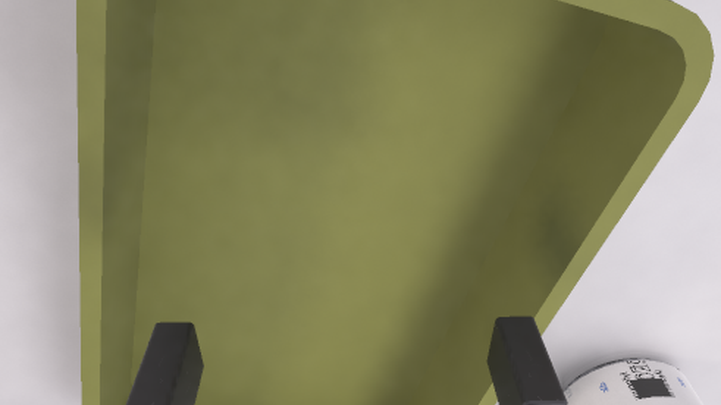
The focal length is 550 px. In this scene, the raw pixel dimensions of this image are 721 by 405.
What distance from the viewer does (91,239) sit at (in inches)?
6.86

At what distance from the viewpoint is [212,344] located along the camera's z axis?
10.89 inches

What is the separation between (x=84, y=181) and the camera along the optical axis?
0.162 metres

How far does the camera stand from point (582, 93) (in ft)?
0.672

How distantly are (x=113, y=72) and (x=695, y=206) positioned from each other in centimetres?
23.7

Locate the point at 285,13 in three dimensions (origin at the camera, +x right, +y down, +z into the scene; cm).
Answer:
(-2.5, -6.4, 19.0)

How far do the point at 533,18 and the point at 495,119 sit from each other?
38 mm

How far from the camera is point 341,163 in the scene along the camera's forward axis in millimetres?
223

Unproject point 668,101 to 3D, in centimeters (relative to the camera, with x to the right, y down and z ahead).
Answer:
(8.7, -2.8, 16.0)

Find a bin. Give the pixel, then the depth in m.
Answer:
(351,191), 0.230 m

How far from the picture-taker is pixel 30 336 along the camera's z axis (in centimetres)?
27.2

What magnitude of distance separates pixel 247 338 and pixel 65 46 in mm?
155

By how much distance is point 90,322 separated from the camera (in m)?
0.194

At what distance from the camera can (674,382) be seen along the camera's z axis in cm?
28.6

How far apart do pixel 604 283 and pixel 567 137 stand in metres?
0.098
